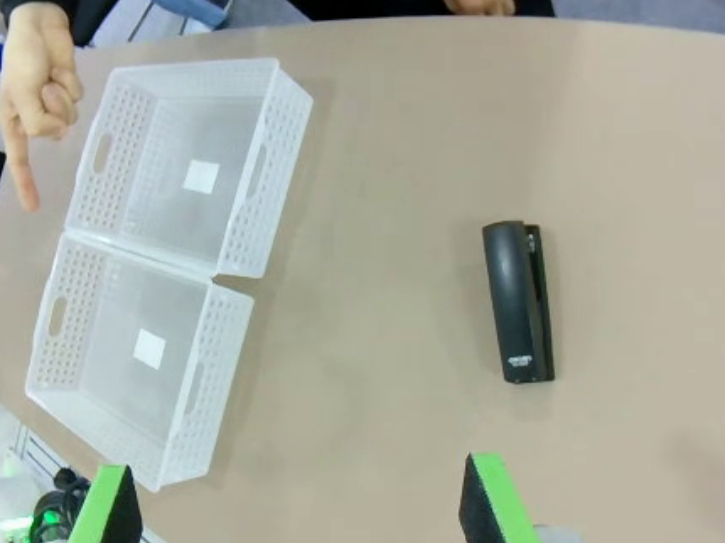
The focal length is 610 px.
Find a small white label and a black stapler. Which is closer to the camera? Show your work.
Small white label: pixel (149, 348), depth ≈ 70.1 cm
Black stapler: pixel (513, 241), depth ≈ 40.7 cm
Comparison: 40.7 < 70.1
Closer: black stapler
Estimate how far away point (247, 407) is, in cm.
60.1
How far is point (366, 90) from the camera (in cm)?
56.5
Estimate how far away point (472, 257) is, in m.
0.48
